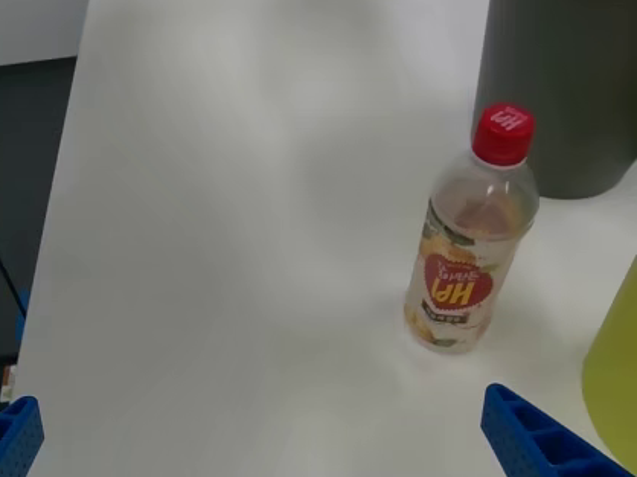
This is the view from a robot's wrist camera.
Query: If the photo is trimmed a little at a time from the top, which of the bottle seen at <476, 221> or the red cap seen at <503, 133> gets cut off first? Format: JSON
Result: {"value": "the red cap"}
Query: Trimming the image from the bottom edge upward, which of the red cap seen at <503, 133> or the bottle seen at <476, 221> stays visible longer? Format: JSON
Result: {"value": "the red cap"}
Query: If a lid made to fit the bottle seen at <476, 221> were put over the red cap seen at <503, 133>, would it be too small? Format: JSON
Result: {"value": "no"}
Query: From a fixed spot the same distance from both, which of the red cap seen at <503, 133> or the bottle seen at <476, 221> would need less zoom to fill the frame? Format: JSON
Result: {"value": "the bottle"}
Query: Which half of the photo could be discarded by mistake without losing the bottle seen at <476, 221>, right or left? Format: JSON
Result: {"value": "left"}
